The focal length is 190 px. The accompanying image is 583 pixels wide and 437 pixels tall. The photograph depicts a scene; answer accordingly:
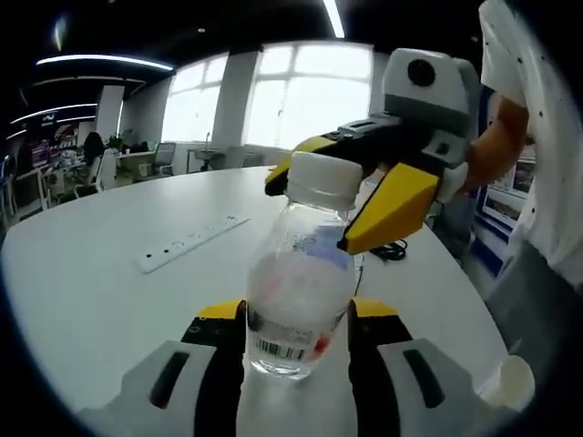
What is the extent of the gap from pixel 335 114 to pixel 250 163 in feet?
4.254

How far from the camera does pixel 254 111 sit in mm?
2558

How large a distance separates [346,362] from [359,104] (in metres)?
2.619

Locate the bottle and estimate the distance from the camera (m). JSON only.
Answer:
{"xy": [296, 291], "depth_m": 0.073}

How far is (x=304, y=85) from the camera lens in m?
2.221

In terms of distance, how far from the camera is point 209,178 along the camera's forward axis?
840 millimetres

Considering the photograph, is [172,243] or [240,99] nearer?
[172,243]

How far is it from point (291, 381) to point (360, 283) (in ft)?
0.664

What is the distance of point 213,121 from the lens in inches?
110.56

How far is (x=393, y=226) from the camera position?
7.3cm

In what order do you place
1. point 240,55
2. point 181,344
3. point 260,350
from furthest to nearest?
point 240,55, point 260,350, point 181,344

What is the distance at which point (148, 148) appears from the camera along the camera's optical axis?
250.1cm

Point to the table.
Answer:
[82,300]

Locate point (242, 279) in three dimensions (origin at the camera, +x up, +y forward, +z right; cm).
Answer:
(-8.7, 24.8, -7.5)

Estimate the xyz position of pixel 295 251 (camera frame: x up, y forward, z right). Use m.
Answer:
(-0.014, 0.073, -0.001)

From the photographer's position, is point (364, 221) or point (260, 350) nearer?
point (364, 221)

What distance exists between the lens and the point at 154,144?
2567mm

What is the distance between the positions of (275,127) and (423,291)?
2716 mm

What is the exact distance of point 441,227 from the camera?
1699 millimetres

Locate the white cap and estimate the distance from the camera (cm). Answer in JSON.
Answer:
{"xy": [321, 180], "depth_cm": 6.9}
